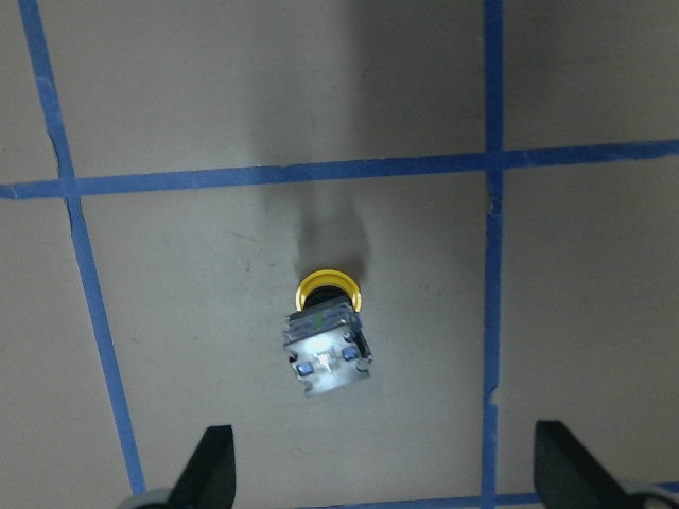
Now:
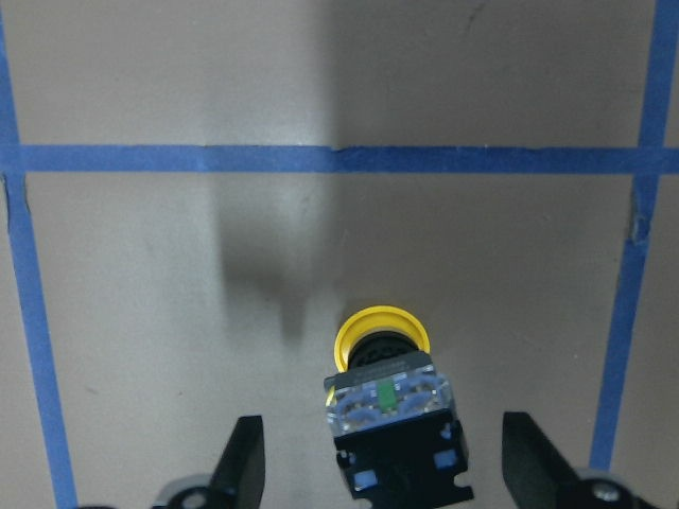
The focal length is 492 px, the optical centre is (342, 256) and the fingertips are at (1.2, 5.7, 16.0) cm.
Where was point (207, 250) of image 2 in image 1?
[204, 240]
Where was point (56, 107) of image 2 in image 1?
[97, 153]
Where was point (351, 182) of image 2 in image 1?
[295, 188]
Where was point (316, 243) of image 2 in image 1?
[276, 230]
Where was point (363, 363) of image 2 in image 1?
[309, 305]
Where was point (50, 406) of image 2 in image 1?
[107, 353]
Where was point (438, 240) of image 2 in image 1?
[357, 223]
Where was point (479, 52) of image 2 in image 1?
[370, 97]
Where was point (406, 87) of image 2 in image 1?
[325, 123]
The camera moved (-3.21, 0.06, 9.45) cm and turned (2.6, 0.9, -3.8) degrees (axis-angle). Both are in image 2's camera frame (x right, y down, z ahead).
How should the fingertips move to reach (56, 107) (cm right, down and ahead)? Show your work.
Match in image 1: (97, 153)
Lens distortion: small
Corrected for the turn = (97, 153) rotated by (-2.6, -0.9, 3.8) degrees = (96, 159)
Parallax in y = 159 - 107 = 52 px
Pixels from centre = 159 - 256 = -97 px
Depth = (focal length * move down - pixels from centre * move ahead) / parallax = (492 * 0.06 - (-97) * 9.45) / 52 = (29.52 - (-916.65)) / 52 = 946.17 / 52 = 18.2 cm
Right of the camera = (x - centre x) * depth / focal length = (56 - 342) * 18.2 / 492 = -10.6 cm
Down from the camera = (y - centre y) * depth / focal length = (107 - 256) * 18.2 / 492 = -5.5 cm
From the fingertips = (right, down, depth) - fingertips = (-10.6, -5.5, 18.2) - (1.2, 5.7, 16.0) = (-11.8, -11.2, 2.2) cm
Between the fingers? no
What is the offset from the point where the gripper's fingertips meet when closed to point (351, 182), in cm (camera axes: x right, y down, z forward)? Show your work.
Match in image 1: (295, 188)
Lens distortion: small
Corrected for the turn = (295, 188) rotated by (-2.6, -0.9, 3.8) degrees = (291, 207)
Parallax in x = 291 - 351 = -60 px
Pixels from centre = 291 - 342 = -51 px
Depth = (focal length * move right - pixels from centre * move ahead) / parallax = (492 * (-3.21) - (-51) * 9.45) / (-60) = (-1579.32 - (-481.95)) / (-60) = -1097.37 / (-60) = 18.3 cm
Right of the camera = (x - centre x) * depth / focal length = (351 - 342) * 18.3 / 492 = 0.3 cm
Down from the camera = (y - centre y) * depth / focal length = (182 - 256) * 18.3 / 492 = -2.8 cm
From the fingertips = (right, down, depth) - fingertips = (0.3, -2.8, 18.3) - (1.2, 5.7, 16.0) = (-0.9, -8.5, 2.3) cm
Between the fingers? no
